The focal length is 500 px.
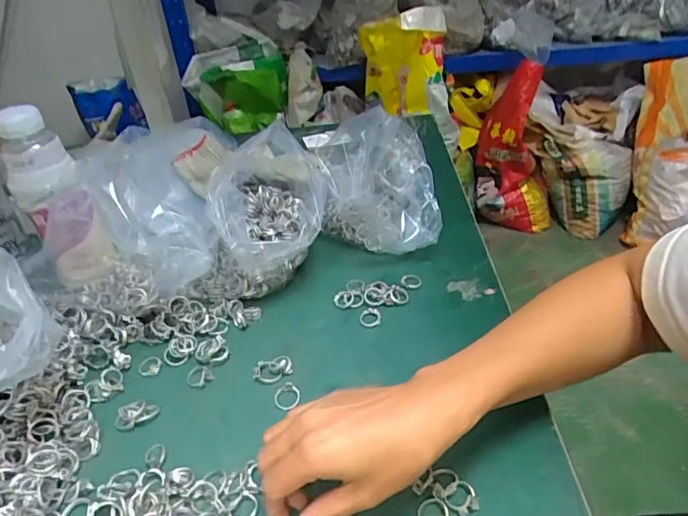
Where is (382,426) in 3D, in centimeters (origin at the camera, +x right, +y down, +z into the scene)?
(2.2, 9.6, 28.7)

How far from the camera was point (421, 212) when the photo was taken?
56.0 centimetres

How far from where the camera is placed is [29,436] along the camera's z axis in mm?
396

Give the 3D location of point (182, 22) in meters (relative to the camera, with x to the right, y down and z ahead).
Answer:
(-0.656, -0.962, 2.055)

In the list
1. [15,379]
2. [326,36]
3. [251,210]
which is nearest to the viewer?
[15,379]

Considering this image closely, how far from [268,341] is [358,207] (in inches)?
7.77

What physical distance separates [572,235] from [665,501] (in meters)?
1.00

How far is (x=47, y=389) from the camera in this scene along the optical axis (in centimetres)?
41.0

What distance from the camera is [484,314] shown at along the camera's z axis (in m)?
0.49

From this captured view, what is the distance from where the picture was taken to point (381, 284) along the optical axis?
20.41 inches

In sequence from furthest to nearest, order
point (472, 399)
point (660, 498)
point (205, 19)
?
1. point (205, 19)
2. point (660, 498)
3. point (472, 399)

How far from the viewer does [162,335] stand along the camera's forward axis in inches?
19.24

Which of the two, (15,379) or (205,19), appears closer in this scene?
(15,379)

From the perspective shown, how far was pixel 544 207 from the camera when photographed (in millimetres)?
1876

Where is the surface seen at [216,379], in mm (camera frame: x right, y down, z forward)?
(-112, 107, 444)

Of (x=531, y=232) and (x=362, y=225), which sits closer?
(x=362, y=225)

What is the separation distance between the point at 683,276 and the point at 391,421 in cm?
20.1

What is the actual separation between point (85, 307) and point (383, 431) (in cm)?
35.8

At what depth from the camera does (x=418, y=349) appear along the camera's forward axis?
456 mm

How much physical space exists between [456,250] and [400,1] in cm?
134.0

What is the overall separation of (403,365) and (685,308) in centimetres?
21.6

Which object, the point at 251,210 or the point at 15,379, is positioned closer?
the point at 15,379

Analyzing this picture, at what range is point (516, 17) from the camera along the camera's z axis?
1.78m
